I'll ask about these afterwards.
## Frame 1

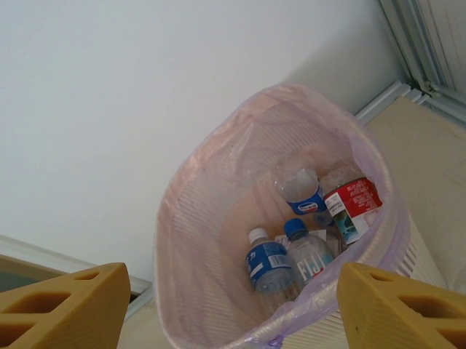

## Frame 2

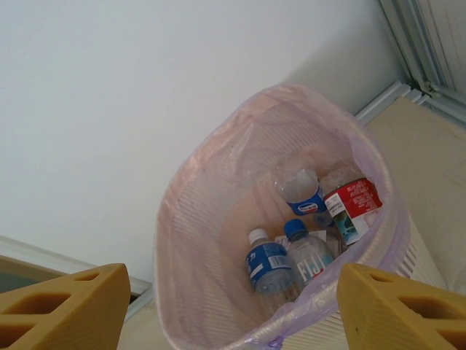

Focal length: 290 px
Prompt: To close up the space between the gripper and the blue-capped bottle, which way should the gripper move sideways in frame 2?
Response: right

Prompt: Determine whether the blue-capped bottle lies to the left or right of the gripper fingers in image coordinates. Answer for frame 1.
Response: right

